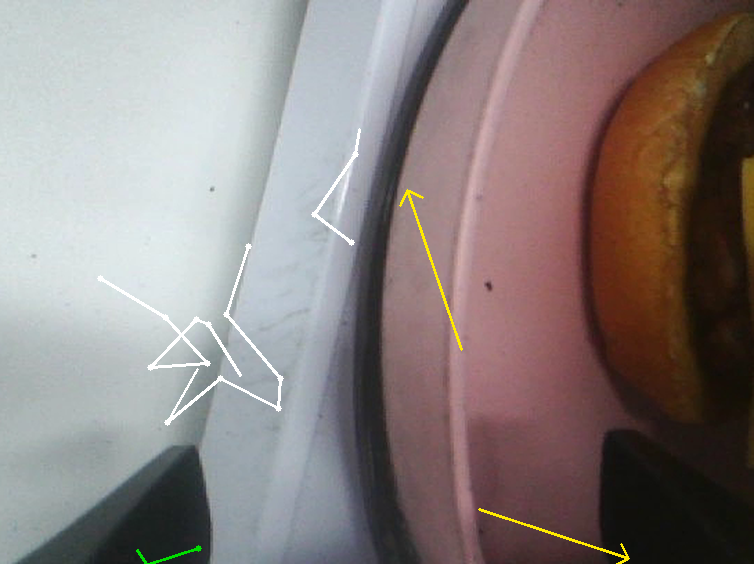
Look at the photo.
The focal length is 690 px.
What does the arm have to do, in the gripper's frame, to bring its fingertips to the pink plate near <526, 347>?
3.2 cm to the right, 0.4 cm up, 4.9 cm forward
